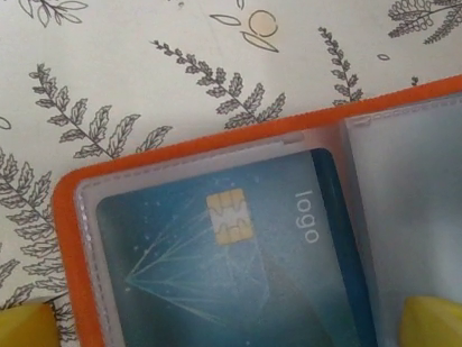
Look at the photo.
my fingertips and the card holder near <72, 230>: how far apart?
Estimated at 3.9 cm.

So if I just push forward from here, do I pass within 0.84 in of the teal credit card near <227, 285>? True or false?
true

